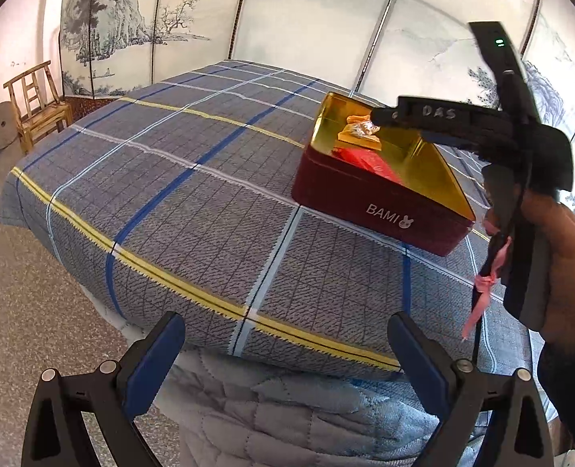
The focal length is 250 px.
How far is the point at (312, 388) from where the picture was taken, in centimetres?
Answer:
Approximately 15.0 cm.
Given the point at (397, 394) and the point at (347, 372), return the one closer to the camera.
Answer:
The point at (347, 372).
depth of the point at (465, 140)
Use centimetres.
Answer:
Approximately 11.5 cm.
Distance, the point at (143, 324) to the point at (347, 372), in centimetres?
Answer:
Approximately 15.1 cm.
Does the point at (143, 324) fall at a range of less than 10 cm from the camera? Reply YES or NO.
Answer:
NO.
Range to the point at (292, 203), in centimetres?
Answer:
Approximately 21.1 cm.
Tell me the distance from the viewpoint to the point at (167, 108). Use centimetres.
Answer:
Approximately 29.6 cm.
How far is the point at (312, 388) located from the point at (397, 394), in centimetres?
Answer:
Approximately 7.5 cm.
